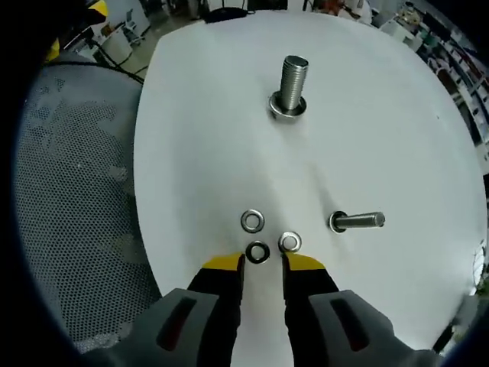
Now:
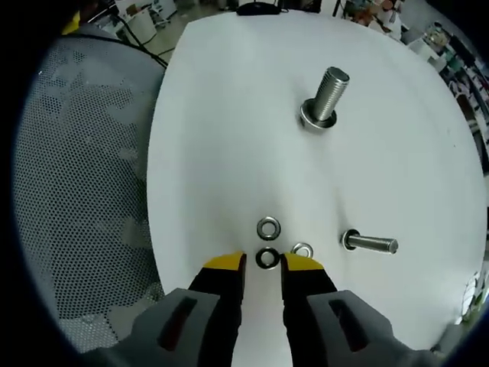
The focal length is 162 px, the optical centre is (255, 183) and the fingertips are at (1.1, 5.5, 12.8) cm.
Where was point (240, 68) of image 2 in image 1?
[209, 73]
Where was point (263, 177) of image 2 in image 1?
[242, 172]
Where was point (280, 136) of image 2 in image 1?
[253, 131]
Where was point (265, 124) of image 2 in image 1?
[238, 122]
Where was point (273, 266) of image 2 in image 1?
[264, 260]
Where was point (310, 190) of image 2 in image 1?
[289, 178]
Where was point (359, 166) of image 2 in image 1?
[336, 147]
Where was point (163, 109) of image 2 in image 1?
[144, 122]
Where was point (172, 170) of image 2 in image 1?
[157, 179]
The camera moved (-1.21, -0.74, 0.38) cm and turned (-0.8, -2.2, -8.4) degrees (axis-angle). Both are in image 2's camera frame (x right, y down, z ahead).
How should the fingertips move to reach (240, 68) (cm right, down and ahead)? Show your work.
In image 1: (209, 73)
Lens distortion: too large to triangulate
Depth by eye ≈ 17.4 cm
Right of the camera ≈ -2.0 cm
Down from the camera ≈ -15.3 cm
From the fingertips = (right, down, depth) - fingertips = (-2.0, -15.3, 17.4) - (1.1, 5.5, 12.8) = (-3.1, -20.8, 4.6) cm
Would the fingertips close on that exact spot? no
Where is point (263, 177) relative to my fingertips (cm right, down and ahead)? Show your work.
In image 1: (242, 172)
Lens distortion: small
Corrected for the turn = (242, 172) rotated by (0.8, 2.2, 8.4) degrees = (250, 168)
Shift in x = 250 - 263 = -13 px
Pixels from centre = 250 - 255 = -5 px
Depth = (focal length × move right - pixels from centre × move ahead) / shift = (162 × (-1.21) - (-5) × 0.38) / (-13) = (-196.02 - (-1.9)) / (-13) = -194.12 / (-13) = 14.9 cm
Right of the camera = (x - centre x) × depth / focal length = (263 - 255) × 14.9 / 162 = 0.7 cm
Down from the camera = (y - centre y) × depth / focal length = (177 - 183) × 14.9 / 162 = -0.6 cm
From the fingertips = (right, down, depth) - fingertips = (0.7, -0.6, 14.9) - (1.1, 5.5, 12.8) = (-0.4, -6.1, 2.1) cm
Would the fingertips close on that exact spot? no
